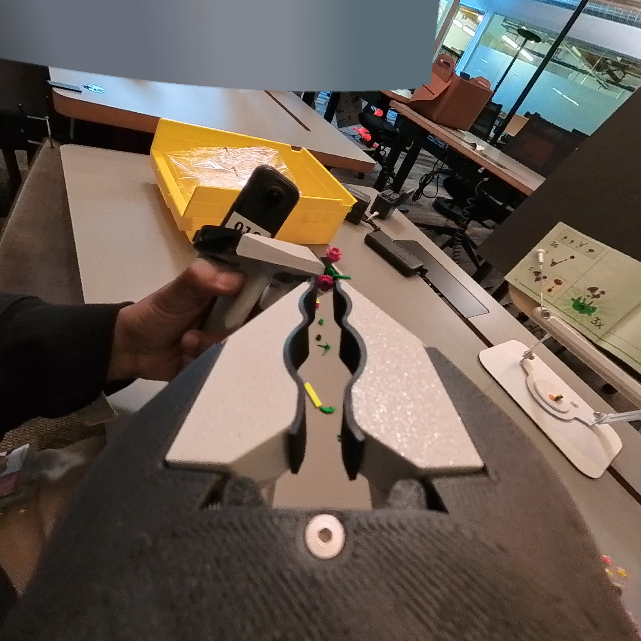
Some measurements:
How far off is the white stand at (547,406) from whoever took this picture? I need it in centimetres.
Roughly 51.6cm
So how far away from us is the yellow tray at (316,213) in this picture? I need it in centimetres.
Roughly 55.0cm
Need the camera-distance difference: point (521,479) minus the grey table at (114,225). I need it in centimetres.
Roughly -39.8cm
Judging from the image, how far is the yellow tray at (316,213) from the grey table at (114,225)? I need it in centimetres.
Roughly 30.1cm
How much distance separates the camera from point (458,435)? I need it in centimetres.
Roughly 7.0cm
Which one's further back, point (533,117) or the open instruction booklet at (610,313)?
Point (533,117)
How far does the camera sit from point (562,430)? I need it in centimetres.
Roughly 49.7cm
